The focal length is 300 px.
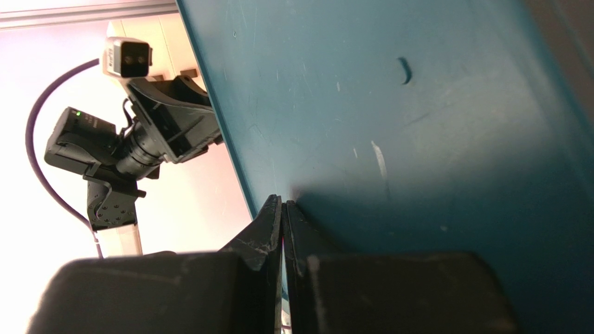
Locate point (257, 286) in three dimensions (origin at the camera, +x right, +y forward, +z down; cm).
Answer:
(-0.6, 4.7, 1.9)

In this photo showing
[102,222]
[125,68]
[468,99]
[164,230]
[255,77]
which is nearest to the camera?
[468,99]

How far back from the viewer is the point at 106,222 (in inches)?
15.84

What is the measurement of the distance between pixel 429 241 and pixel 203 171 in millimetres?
852

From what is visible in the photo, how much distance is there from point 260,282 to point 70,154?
389mm

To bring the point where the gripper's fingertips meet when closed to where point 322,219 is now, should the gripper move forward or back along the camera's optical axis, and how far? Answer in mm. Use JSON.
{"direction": "back", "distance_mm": 32}

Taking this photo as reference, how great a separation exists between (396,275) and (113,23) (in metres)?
0.797

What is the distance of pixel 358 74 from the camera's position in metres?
0.074

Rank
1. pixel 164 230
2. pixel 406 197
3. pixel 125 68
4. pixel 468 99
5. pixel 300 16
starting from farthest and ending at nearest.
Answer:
pixel 164 230 → pixel 125 68 → pixel 300 16 → pixel 406 197 → pixel 468 99

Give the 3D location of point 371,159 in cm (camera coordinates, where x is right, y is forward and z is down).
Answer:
(2.1, 7.9, -0.2)

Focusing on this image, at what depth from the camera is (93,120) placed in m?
0.351

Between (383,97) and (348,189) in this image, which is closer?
(383,97)

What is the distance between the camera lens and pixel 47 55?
739mm

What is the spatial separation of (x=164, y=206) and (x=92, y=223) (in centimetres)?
45.5

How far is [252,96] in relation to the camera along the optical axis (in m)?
0.155

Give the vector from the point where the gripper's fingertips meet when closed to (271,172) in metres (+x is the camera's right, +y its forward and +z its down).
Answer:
(-0.011, 0.011, -0.014)

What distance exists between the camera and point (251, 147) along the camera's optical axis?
18.1 cm

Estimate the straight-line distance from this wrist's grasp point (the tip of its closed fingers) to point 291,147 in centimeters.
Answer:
3.4

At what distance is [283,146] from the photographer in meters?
0.134

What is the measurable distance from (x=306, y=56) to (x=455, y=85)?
0.054 meters

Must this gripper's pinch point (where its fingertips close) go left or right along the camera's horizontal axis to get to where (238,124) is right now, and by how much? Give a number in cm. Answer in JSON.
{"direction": "left", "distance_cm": 3.5}

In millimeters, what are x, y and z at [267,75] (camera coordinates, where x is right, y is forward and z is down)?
(-11, 130, -39)

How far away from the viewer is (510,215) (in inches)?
1.93

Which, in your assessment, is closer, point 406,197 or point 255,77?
point 406,197

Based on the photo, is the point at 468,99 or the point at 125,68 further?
the point at 125,68

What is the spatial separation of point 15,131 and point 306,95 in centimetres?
93.4

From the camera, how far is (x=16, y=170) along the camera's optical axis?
73.6cm
